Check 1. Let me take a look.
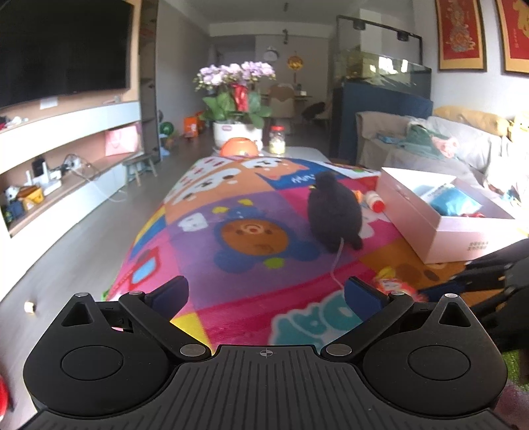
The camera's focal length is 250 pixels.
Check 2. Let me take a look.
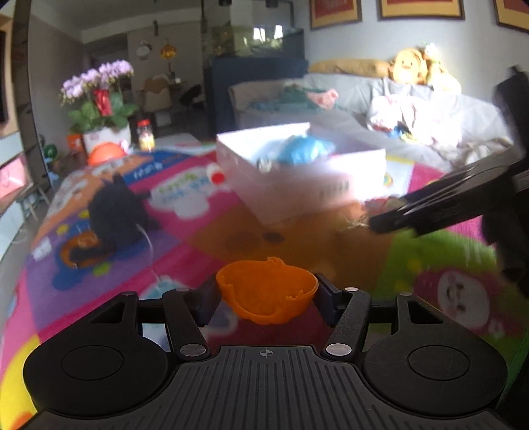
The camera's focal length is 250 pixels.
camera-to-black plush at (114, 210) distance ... 23 centimeters
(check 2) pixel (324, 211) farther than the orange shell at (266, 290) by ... 17 centimeters
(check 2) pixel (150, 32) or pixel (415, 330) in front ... pixel (415, 330)
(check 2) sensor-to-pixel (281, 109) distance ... 146 centimeters
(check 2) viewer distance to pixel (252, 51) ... 201 centimeters
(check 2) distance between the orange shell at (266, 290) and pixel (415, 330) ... 9 centimeters
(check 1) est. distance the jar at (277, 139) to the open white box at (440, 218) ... 108 centimeters
